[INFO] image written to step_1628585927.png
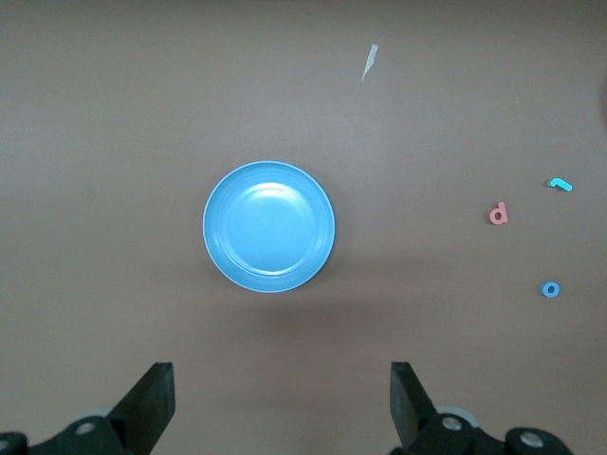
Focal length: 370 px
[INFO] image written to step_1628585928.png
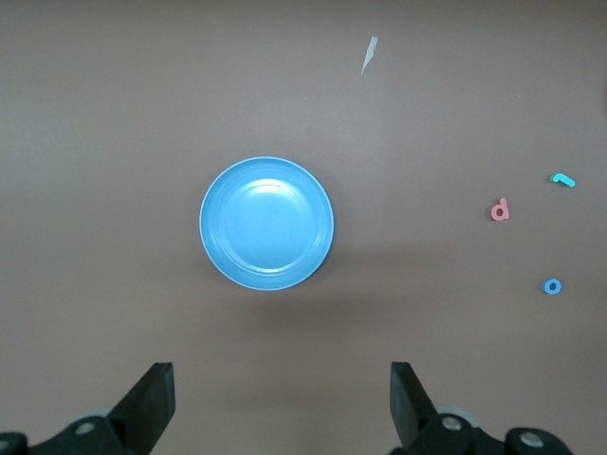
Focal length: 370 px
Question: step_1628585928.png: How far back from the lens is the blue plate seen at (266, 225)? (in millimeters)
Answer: 558

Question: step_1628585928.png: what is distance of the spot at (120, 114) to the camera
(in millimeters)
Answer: 547

